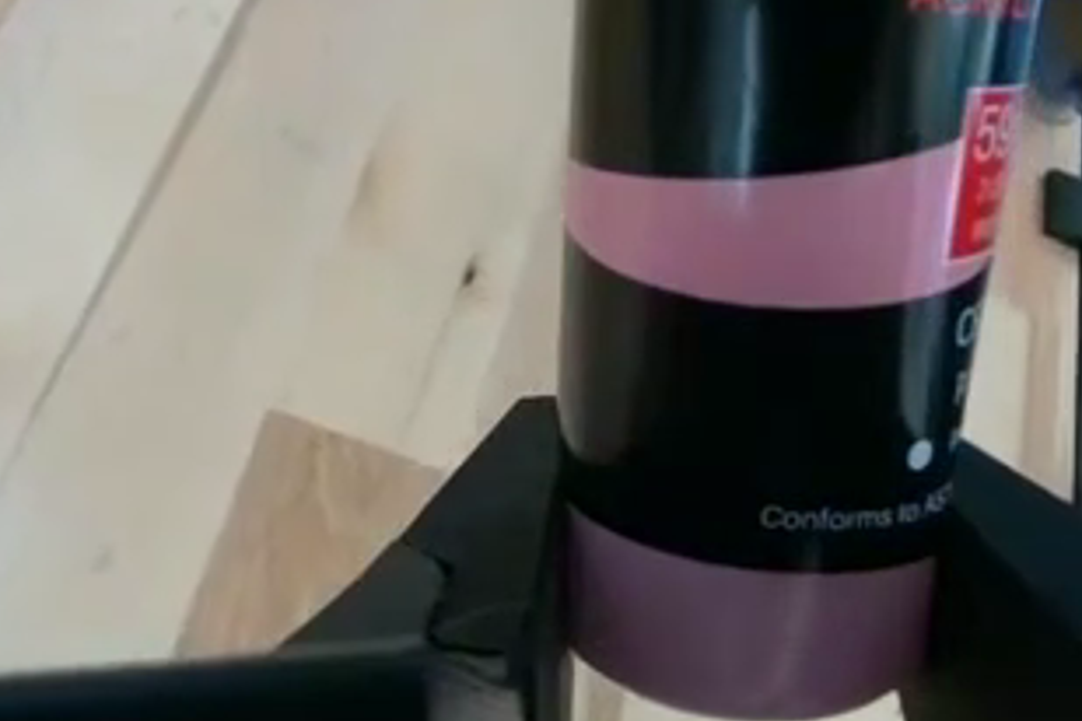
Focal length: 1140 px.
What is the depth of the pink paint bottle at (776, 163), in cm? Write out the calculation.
Physical size: about 2.9 cm
Opposite edges: (570, 149), (1003, 180)
Apparent size = sqrt((1003 - 570)^2 + (180 - 149)^2) = 434 px
Distance = focal length * physical size / apparent size = 1140 * 2.9 / 434 = 7.6 cm
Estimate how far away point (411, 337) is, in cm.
27.4
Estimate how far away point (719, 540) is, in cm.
7.7
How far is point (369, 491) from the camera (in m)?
0.255
